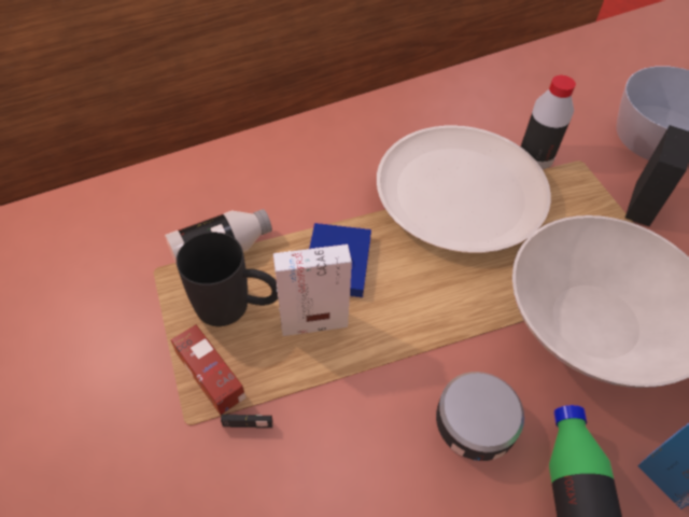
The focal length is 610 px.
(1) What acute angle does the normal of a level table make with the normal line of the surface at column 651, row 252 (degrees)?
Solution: 53 deg.
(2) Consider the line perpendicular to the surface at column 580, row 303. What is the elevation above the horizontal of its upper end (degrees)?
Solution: 90 deg.
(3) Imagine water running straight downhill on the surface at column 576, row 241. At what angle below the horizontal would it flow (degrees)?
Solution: 46 deg.
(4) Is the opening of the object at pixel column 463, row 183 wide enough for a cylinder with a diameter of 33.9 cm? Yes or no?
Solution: No.
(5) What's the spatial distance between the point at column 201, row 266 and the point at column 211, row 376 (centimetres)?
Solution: 13.6 cm.
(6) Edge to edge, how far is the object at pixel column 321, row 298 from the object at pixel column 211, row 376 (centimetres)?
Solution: 7.4 cm.
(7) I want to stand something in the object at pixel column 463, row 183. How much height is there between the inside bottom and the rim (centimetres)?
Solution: 1.8 cm.
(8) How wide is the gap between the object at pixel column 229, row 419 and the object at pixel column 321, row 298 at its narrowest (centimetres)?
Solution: 10.0 cm.
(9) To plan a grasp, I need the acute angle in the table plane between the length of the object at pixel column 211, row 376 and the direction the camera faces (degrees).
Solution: 41 deg.
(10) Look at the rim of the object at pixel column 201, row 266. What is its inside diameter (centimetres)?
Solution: 6.8 cm.
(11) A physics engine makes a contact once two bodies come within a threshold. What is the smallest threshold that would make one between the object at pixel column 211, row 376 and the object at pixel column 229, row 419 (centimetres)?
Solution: 0.6 cm.
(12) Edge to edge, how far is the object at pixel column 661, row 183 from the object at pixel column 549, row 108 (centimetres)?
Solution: 11.3 cm.
